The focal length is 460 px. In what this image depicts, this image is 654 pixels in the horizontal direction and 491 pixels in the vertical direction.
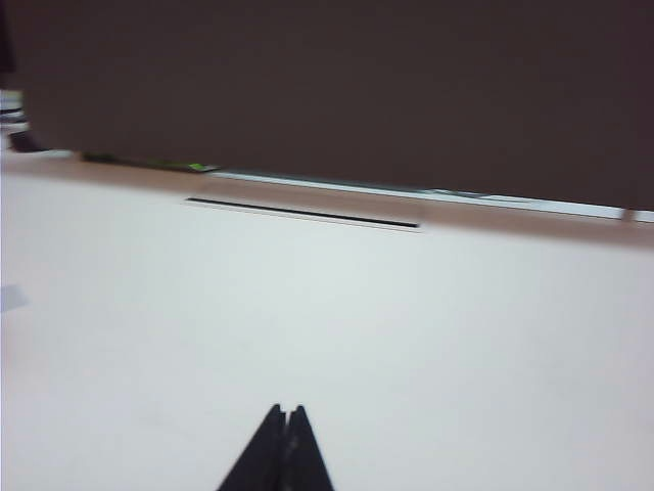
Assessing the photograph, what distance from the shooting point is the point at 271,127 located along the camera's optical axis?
31.10 inches

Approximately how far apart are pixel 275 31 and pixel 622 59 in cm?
49.3

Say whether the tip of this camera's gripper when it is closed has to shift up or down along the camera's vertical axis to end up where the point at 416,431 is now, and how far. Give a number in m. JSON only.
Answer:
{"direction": "down", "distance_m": 0.093}

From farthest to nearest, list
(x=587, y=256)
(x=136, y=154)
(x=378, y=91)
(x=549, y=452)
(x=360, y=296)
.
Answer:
1. (x=136, y=154)
2. (x=378, y=91)
3. (x=587, y=256)
4. (x=360, y=296)
5. (x=549, y=452)

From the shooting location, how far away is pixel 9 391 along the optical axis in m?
0.348

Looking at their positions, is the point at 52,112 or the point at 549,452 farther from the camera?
the point at 52,112

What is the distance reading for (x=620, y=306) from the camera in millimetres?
488

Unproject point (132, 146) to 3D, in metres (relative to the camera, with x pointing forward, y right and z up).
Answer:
(0.876, -0.376, 0.182)

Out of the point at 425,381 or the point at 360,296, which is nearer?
the point at 425,381

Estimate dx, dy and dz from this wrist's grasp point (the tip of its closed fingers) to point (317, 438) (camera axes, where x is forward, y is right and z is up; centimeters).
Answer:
(22.1, -0.2, -9.5)

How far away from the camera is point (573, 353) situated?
1.356 feet

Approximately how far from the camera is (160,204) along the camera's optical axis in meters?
0.719

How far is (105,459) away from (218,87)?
632mm

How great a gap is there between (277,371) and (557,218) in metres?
0.538

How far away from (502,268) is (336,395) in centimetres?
29.8

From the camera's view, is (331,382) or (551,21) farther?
(551,21)

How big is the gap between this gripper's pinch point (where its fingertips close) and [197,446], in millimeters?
246

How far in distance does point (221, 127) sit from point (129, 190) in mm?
188

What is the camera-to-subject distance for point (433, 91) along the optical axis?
0.699 metres

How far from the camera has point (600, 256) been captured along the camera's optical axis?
598 mm

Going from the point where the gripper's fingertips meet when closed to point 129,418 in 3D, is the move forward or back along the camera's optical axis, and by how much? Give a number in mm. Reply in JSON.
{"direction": "forward", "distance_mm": 233}

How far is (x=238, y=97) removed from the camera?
0.782m

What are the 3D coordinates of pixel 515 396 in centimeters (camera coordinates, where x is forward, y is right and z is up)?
(36.1, 14.1, -11.8)

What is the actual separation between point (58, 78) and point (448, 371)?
0.863m

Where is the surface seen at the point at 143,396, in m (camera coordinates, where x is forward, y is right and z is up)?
(0.349, -0.141, -0.114)

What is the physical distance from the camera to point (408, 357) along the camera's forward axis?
40.0 centimetres

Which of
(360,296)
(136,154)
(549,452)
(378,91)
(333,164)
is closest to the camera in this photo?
(549,452)
